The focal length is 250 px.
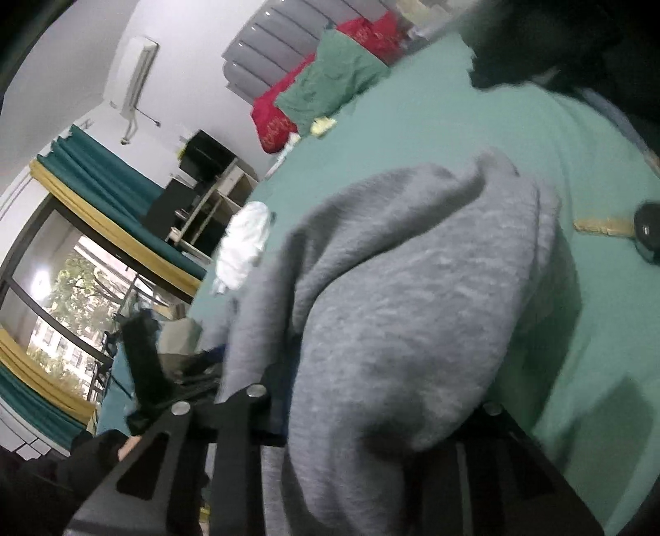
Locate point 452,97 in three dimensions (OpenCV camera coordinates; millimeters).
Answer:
(194, -286, 298)

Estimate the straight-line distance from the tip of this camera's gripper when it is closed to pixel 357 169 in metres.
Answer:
0.355

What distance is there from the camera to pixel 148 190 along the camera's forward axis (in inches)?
70.24

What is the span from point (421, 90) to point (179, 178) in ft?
8.234

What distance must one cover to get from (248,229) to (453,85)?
541 mm

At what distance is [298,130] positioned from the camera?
3.986ft

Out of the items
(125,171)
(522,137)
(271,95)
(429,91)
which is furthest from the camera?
(125,171)

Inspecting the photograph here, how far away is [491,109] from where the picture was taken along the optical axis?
0.707 ft

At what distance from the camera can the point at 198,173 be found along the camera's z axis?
1981mm

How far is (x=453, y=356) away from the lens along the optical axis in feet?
0.211

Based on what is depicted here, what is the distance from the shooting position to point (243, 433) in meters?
0.059

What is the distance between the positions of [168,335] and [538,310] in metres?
0.685

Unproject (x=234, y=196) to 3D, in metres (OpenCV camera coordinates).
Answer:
(-0.905, -0.737, 2.151)

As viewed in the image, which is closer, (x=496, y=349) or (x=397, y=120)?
(x=496, y=349)

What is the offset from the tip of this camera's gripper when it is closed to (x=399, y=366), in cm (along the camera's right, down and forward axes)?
(1.8, -1.0, -6.2)

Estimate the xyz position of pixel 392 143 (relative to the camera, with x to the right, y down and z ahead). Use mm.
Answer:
(99, -216, 364)

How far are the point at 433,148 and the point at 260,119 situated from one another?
5.012 ft

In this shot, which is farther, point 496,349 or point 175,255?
point 175,255

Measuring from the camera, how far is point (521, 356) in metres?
0.105

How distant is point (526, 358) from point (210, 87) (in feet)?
8.046

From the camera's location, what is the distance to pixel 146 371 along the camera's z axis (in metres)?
0.170

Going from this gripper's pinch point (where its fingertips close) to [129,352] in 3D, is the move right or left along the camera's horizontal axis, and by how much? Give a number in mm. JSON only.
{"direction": "left", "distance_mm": 181}

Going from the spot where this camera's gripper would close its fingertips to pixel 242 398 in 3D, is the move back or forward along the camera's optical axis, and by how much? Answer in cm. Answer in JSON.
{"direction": "back", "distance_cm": 5.4}

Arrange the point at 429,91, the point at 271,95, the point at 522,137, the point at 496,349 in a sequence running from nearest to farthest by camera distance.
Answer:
1. the point at 496,349
2. the point at 522,137
3. the point at 429,91
4. the point at 271,95

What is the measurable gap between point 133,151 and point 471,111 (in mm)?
2949

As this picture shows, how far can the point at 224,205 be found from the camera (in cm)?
196.6
